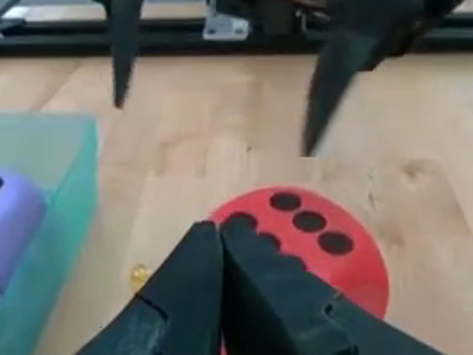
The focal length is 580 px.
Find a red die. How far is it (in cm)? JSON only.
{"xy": [295, 216], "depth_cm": 29.5}
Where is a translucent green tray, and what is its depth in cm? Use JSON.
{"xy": [41, 145], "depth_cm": 44.7}
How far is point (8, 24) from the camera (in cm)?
74.0
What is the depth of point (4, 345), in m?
0.283
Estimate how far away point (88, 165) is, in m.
0.408
